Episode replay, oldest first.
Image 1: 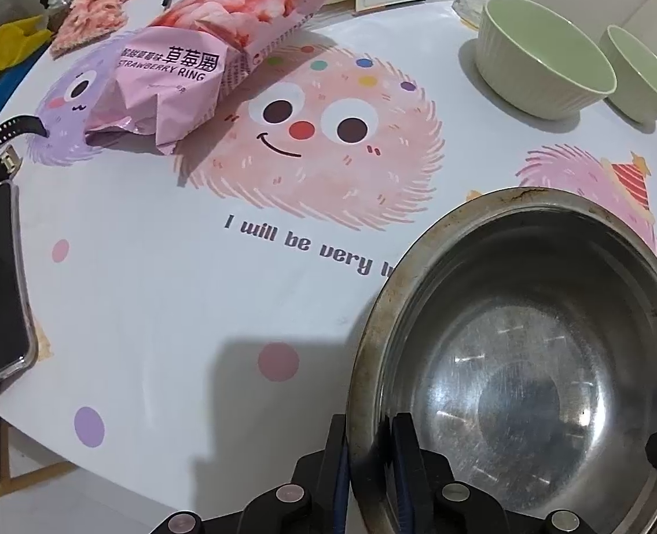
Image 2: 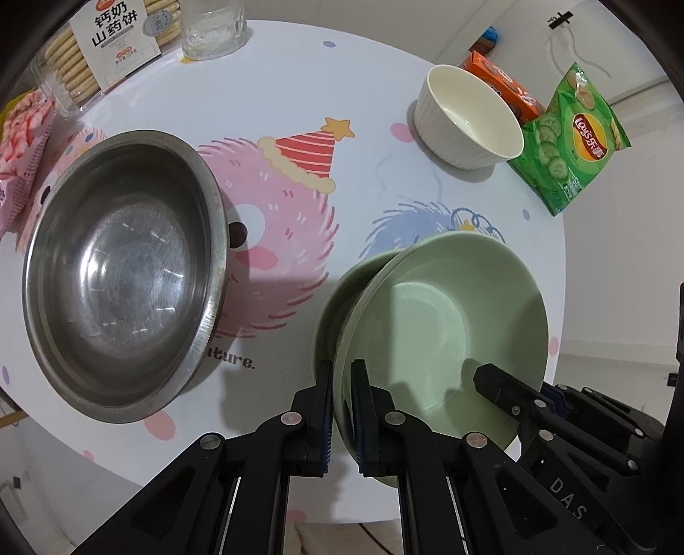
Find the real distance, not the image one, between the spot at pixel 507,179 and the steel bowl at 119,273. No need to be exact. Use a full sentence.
As the crow flies, the spot at pixel 507,179 to the steel bowl at 119,273 is 394 mm.
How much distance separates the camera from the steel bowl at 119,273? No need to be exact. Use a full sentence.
The estimated depth of the steel bowl at 119,273 from the camera is 148 mm.
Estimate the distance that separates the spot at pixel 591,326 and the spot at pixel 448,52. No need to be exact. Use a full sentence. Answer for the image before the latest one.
The real-world distance between the spot at pixel 591,326 and the spot at pixel 448,52 is approximately 242 mm.
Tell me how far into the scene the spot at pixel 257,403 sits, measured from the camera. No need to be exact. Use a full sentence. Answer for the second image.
The distance from the camera to the spot at pixel 257,403 is 173 mm.
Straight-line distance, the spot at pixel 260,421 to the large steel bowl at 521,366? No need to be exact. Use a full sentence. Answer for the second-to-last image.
The 3D distance between the spot at pixel 260,421 and the large steel bowl at 521,366 comes to 137 mm.
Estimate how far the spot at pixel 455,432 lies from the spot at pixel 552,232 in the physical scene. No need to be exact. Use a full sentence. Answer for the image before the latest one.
Taking depth into account, the spot at pixel 552,232 and the spot at pixel 455,432 are 104 mm apart.
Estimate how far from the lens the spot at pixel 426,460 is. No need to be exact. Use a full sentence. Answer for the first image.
The distance between the camera and the spot at pixel 426,460 comes out to 84 mm.
